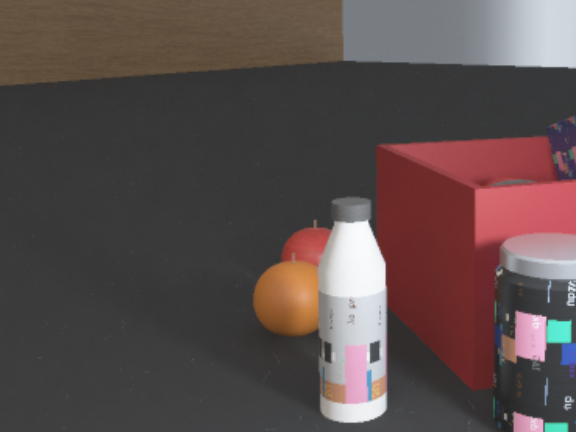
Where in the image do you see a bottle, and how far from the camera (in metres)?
(352, 317), 0.639 metres

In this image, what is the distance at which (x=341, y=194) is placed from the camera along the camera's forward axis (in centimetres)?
149.9

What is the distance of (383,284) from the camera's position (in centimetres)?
64.8

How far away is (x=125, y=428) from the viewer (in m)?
0.677

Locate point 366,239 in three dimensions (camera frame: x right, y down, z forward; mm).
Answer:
(59, 18, 639)

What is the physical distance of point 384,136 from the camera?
221.7 centimetres

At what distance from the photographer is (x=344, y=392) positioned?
2.146 ft

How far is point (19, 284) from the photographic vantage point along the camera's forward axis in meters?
1.050

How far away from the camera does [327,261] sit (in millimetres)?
644

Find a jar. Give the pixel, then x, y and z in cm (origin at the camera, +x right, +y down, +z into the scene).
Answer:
(553, 339), at (18.3, 8.6, 57.2)

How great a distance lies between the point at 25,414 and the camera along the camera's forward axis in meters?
0.712
